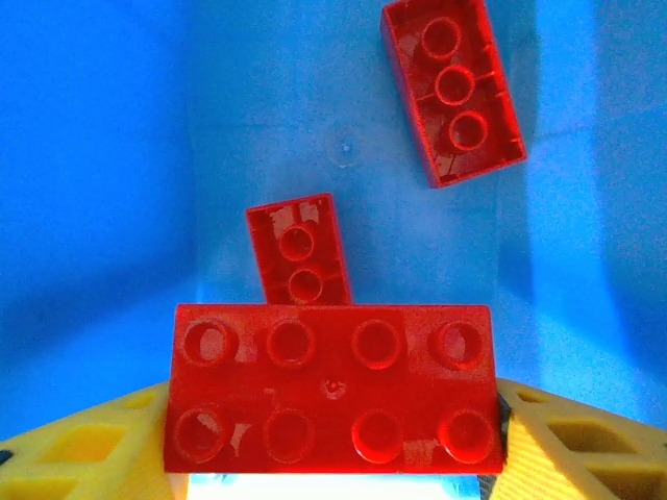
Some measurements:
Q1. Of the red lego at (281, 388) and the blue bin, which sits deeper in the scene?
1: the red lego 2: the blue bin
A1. 2

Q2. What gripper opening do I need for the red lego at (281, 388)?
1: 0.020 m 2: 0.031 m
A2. 2

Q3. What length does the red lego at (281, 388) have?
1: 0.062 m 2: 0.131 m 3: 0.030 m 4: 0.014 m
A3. 1

